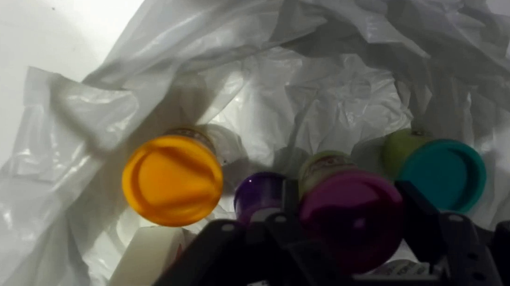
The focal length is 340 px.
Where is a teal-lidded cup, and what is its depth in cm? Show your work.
Location: (439, 164)
Edges: (389, 134), (481, 195)
Size in pixels = √((481 − 389)² + (195 − 134)²) = 110 px
Physical size ≈ 6.7 cm
Distance from the camera = focal length × physical size / size in pixels = 340 × 6.7 / 110 = 20.7 cm
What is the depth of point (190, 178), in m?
0.182
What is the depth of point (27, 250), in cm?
14.5
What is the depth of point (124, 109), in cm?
13.7
